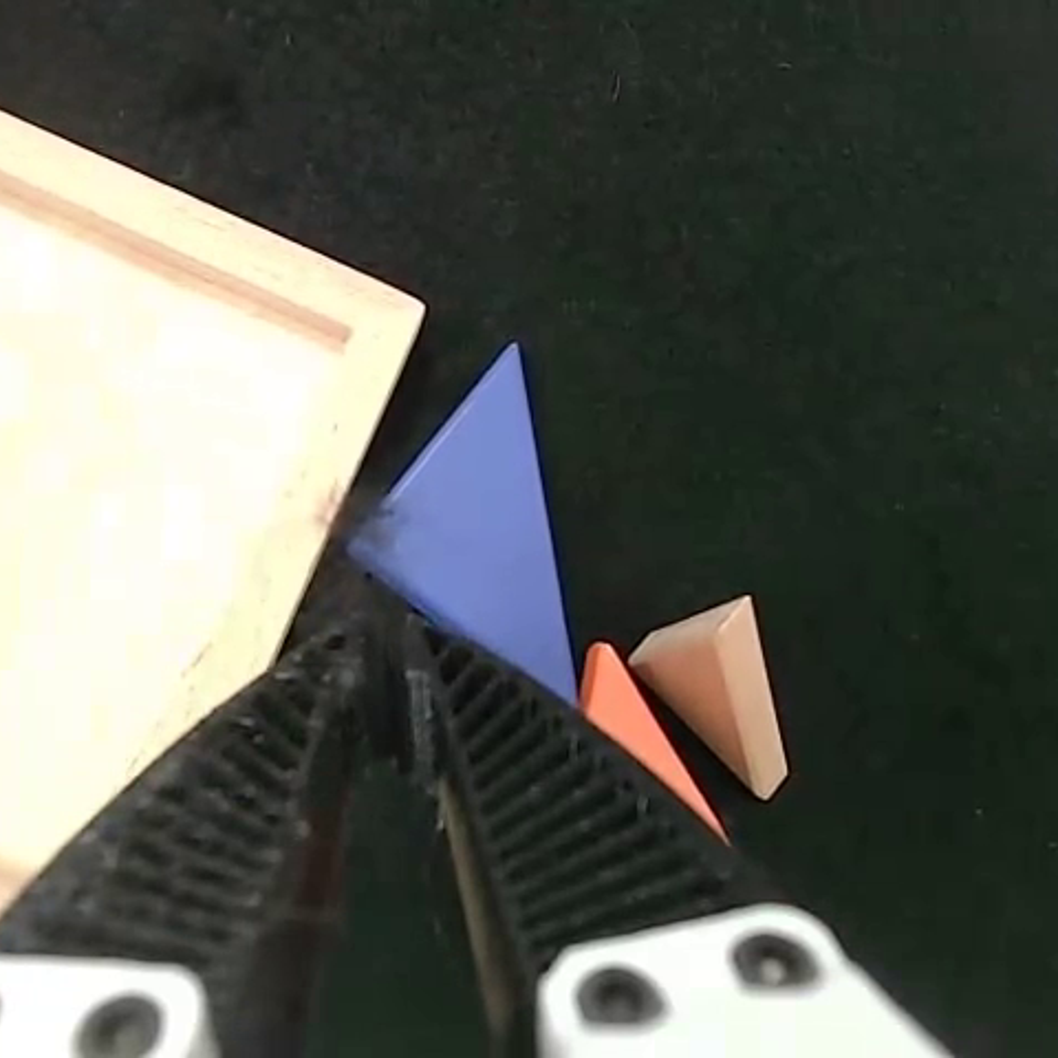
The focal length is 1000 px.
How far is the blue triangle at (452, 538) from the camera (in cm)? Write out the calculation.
Actual size ≈ 3.3 cm
Opposite edges: (354, 555), (547, 522)
Size in pixels = √((547 − 354)² + (555 − 522)²) = 196 px
Distance from the camera = focal length × actual size / size in pixels = 1000 × 3.3 / 196 = 16.8 cm
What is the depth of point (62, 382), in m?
0.170
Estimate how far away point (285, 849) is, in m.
0.093
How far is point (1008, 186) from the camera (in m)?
0.217
